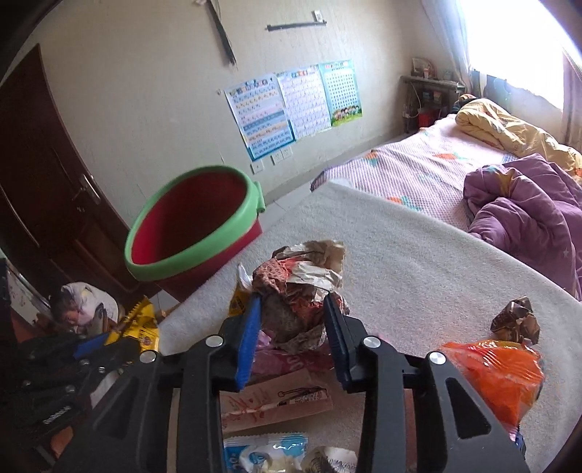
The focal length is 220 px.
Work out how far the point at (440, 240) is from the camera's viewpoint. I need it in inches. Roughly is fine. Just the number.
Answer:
9
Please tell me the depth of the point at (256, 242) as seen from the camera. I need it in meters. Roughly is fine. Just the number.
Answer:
0.30
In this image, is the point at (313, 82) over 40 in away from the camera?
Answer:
yes
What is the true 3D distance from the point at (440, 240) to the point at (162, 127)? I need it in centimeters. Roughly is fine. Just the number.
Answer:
145
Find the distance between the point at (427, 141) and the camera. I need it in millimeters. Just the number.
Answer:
1022
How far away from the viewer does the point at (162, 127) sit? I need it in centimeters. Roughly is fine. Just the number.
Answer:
105
